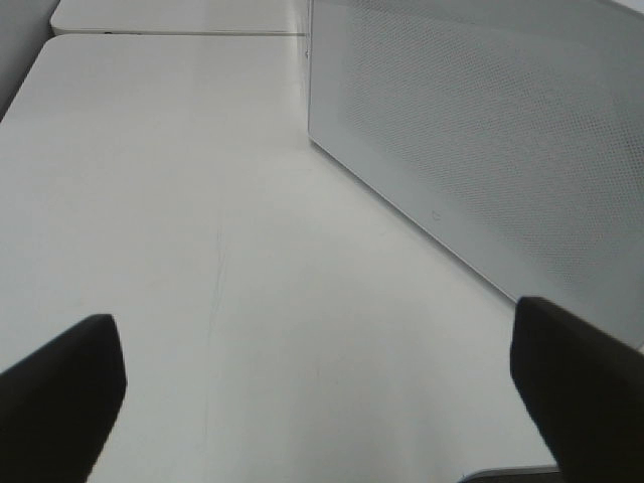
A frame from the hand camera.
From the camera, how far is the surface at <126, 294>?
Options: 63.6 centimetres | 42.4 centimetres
42.4 centimetres
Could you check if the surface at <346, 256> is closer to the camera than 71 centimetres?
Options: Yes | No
Yes
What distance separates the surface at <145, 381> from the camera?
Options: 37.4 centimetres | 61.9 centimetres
37.4 centimetres
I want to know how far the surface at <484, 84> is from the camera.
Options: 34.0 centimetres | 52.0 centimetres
34.0 centimetres
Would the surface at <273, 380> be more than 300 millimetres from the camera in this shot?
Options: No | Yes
Yes
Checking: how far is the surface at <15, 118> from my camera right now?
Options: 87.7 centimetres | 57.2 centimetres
57.2 centimetres
